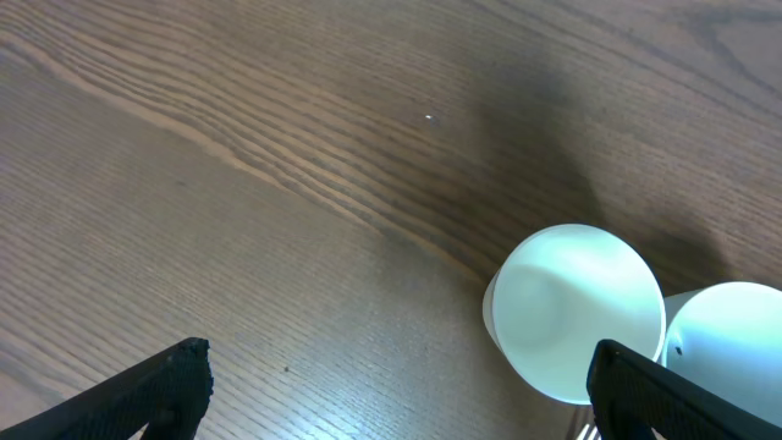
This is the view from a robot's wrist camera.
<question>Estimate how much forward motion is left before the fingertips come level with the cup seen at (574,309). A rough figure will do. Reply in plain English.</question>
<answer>In the pointing direction, the distance still to close between the jaws and the cup seen at (574,309) is 0.13 metres.</answer>
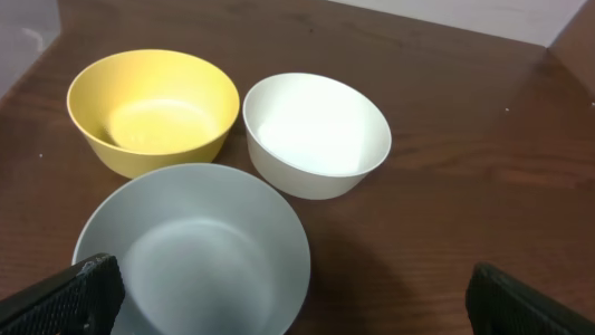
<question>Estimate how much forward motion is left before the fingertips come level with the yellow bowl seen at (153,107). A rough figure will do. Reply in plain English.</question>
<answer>In the pointing direction, the distance still to close between the jaws and the yellow bowl seen at (153,107) is 0.23 metres.</answer>
